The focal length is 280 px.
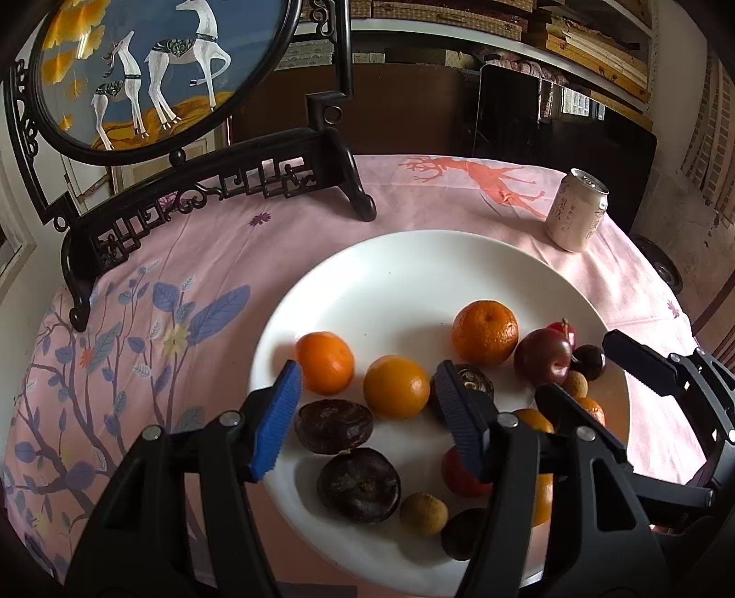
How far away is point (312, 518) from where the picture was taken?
0.328 ft

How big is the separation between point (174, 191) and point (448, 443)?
342 mm

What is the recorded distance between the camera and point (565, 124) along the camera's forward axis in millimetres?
1511

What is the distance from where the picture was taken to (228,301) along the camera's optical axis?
21.6 cm

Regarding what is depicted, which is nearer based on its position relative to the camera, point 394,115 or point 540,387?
point 540,387

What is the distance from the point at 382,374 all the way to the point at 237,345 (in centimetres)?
11.2

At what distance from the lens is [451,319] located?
207 mm

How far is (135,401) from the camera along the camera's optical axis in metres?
0.154

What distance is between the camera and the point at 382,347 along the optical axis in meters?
0.191

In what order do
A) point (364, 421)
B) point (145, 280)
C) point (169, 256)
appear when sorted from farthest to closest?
point (169, 256)
point (145, 280)
point (364, 421)

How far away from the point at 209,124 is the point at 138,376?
24.6cm

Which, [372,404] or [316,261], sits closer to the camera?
[372,404]

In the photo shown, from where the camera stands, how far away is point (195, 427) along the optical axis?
0.147 metres

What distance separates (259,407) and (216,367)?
0.389 feet

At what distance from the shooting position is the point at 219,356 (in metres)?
0.181

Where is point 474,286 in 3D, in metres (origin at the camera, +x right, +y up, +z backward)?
(0.088, 0.004, -0.223)

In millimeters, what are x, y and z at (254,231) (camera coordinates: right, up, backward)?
(-125, 67, -291)

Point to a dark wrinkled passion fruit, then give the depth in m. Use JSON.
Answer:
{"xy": [359, 485], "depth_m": 0.110}
